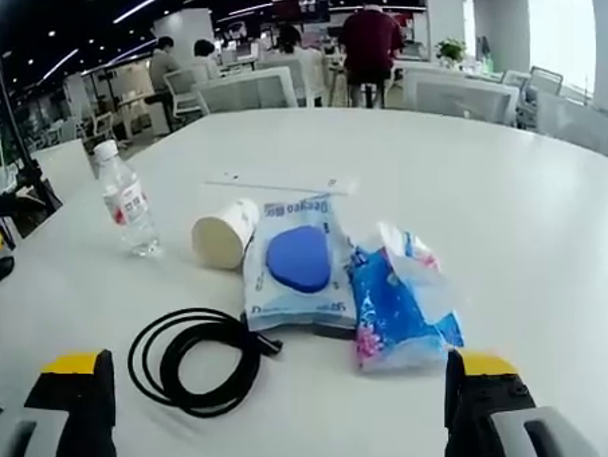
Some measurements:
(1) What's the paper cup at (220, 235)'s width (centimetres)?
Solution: Roughly 6.7cm.
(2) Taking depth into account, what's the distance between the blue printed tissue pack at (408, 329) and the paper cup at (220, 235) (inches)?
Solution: Roughly 9.2in.
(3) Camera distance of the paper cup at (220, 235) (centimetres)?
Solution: Around 33.8cm.
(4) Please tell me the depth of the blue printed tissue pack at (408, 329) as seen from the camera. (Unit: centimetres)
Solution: The depth is 19.8cm.
